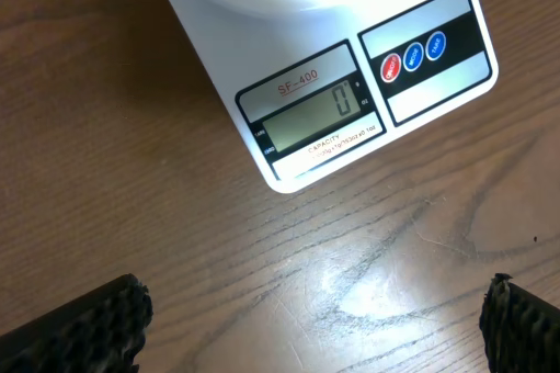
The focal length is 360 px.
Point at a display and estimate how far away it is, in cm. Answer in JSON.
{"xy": [331, 105], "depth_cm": 19.4}
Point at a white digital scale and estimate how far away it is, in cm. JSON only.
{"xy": [343, 58], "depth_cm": 19.0}
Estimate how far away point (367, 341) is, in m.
0.233
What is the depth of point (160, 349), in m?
0.214
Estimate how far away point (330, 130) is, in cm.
19.7
